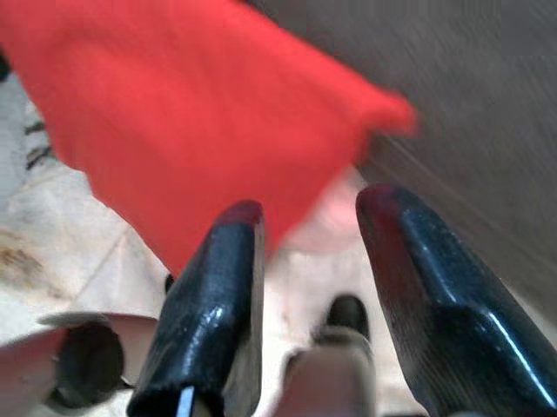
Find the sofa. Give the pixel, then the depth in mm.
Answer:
[452,70], 188 mm

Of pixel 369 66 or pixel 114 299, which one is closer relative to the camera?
pixel 369 66

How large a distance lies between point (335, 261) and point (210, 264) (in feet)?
1.951

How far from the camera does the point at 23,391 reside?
30.7 cm

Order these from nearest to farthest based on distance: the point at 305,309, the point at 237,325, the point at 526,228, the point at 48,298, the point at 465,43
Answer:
the point at 237,325 < the point at 465,43 < the point at 526,228 < the point at 305,309 < the point at 48,298

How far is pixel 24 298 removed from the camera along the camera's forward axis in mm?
797

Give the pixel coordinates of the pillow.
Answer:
(201, 103)

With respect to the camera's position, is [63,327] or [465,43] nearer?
[465,43]

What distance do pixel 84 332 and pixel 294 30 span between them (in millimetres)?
358

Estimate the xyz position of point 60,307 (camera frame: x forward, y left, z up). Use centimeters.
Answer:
(77.3, 47.9, -22.6)

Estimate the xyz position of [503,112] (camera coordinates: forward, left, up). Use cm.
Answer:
(18.7, -12.1, 5.0)

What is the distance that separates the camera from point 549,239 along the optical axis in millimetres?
209

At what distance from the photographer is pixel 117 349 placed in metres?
0.395

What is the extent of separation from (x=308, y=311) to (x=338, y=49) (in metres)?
0.530

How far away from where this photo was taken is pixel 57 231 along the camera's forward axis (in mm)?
773

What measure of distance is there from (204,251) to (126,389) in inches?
16.44

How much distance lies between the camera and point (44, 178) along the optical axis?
781 millimetres

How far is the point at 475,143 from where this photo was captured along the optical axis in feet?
0.653

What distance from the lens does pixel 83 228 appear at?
75.6 cm
